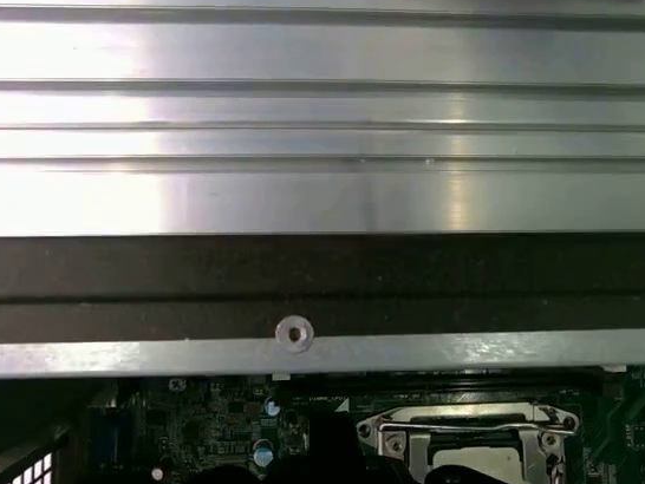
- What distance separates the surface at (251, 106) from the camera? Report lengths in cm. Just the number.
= 24.0
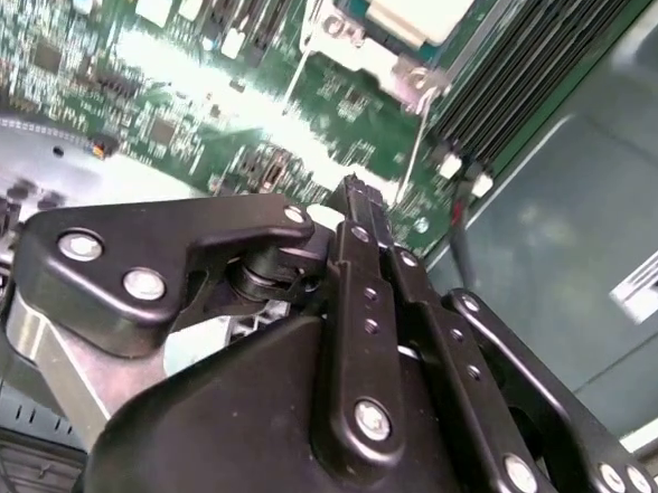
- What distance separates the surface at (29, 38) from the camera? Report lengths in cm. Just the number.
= 19.5
